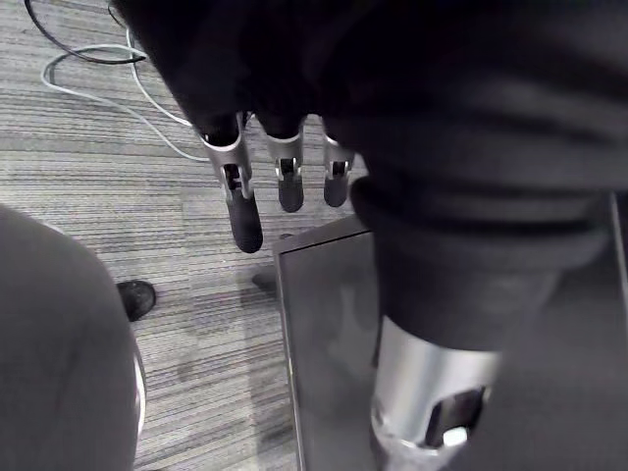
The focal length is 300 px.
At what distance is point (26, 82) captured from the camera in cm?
47.2

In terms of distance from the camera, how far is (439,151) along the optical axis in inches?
1.80

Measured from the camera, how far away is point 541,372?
5.12 inches

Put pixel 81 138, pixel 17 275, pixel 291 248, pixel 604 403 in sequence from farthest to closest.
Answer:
pixel 81 138 → pixel 291 248 → pixel 17 275 → pixel 604 403

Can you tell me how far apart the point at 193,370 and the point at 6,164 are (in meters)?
0.452

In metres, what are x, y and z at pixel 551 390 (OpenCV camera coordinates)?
(0.099, 0.062, 0.127)

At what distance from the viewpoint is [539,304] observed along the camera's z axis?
0.164 feet

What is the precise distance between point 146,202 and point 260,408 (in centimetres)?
46.0

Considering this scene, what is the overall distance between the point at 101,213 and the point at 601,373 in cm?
63.3

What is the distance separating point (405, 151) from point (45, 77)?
2.268 feet

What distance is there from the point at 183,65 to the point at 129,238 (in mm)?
551

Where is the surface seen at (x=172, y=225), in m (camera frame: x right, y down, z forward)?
(-0.281, -0.037, 0.559)

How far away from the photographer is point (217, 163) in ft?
0.421

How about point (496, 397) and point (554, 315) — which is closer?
point (554, 315)

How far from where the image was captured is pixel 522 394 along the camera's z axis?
13.8 cm

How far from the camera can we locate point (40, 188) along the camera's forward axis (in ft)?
1.560

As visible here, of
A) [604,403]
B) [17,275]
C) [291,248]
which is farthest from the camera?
[291,248]

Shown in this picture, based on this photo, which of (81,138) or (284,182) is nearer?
(284,182)

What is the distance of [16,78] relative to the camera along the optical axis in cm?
46.5

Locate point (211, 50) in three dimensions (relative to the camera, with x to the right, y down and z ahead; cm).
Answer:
(-2.4, -4.2, 6.4)

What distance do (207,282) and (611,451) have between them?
1.900ft

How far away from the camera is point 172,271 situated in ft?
1.822

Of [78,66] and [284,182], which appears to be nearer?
[284,182]
